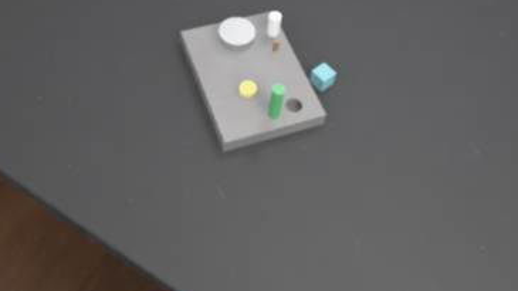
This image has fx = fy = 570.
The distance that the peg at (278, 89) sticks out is 2 inches.
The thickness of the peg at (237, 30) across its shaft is 2 inches.
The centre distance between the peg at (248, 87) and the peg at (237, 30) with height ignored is 3 inches.
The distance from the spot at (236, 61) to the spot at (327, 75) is 4 inches.
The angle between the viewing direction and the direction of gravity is 31°.
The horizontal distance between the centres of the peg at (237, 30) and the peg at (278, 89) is 5 inches.
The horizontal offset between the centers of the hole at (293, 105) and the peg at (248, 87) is 2 inches.
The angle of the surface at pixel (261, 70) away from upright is 90°.
